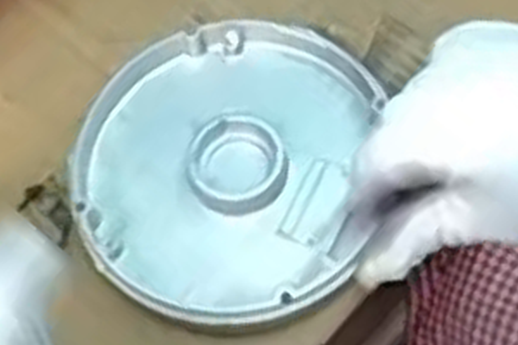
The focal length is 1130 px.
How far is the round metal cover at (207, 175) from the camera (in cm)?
49.1
